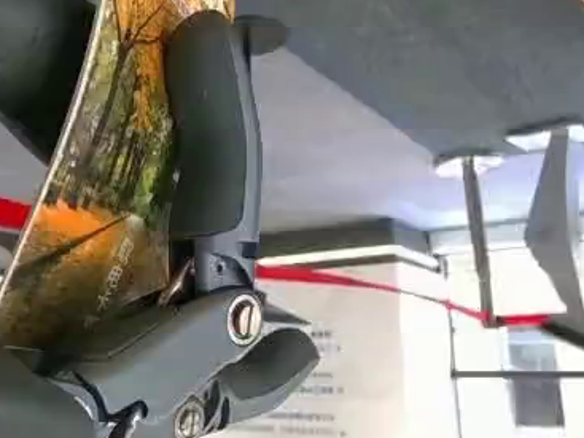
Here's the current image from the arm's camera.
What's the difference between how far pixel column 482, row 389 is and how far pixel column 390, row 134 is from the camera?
2.27 metres

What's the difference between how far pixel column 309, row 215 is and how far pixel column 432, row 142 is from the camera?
1.54 metres

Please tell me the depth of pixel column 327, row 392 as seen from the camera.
5.20 metres

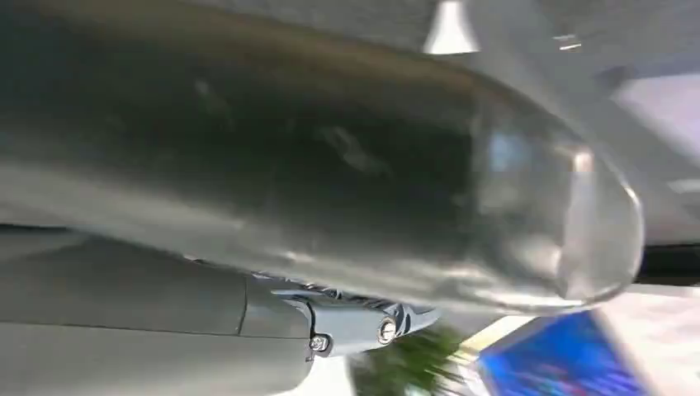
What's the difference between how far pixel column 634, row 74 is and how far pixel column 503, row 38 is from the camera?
0.85 metres

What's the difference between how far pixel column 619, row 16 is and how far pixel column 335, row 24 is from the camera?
0.35 metres

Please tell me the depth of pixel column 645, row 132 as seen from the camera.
0.80 metres

